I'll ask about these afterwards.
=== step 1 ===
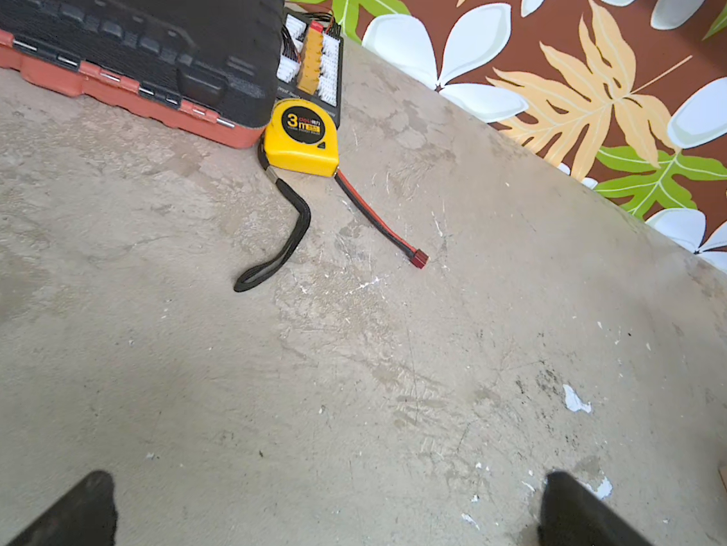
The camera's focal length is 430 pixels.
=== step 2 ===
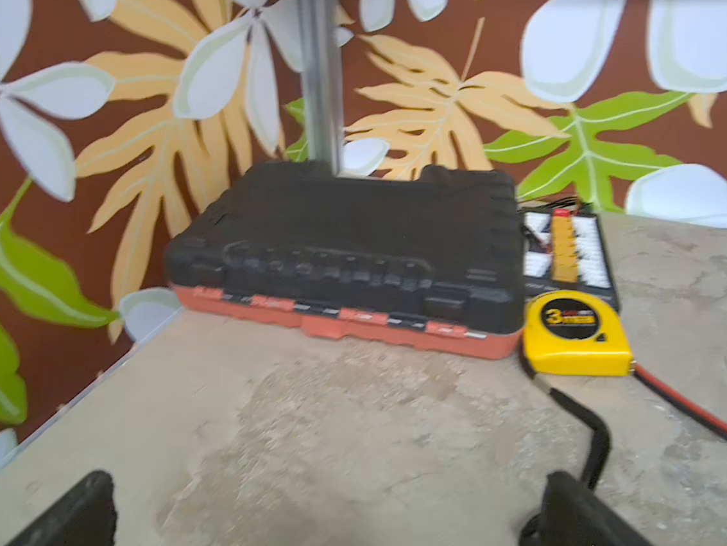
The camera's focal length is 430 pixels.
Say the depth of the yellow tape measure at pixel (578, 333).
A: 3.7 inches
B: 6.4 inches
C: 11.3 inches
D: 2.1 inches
C
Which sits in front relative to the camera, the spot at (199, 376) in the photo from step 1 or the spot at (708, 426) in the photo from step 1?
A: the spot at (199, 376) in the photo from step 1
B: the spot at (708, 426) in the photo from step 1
A
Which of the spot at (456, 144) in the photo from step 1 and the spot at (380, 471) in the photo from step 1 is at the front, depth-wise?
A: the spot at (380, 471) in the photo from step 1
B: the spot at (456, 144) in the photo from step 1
A
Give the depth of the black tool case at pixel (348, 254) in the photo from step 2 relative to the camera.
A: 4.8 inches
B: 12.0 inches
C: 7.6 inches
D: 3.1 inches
B
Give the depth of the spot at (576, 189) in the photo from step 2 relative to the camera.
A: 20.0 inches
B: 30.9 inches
A
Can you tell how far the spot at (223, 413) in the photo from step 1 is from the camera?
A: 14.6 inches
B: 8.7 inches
B
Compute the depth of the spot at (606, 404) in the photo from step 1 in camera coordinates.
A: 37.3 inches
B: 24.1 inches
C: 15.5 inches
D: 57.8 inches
C
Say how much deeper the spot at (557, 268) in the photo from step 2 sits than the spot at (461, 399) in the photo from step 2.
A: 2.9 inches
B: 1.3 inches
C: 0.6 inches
A
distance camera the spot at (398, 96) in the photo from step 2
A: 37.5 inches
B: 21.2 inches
B
